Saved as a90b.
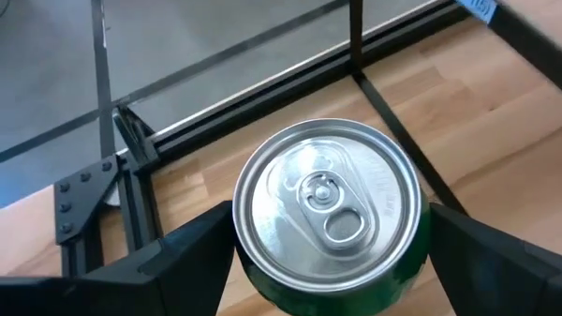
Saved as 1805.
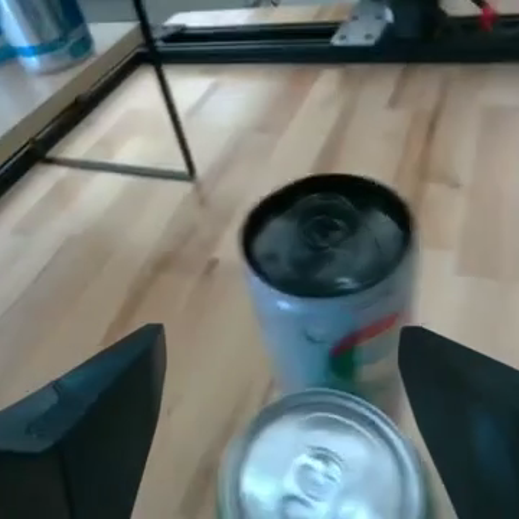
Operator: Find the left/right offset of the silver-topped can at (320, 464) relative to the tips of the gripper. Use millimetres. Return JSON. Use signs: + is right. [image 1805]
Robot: {"right_mm": 12}
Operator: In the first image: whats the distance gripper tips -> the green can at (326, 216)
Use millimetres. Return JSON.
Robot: {"estimate_mm": 23}
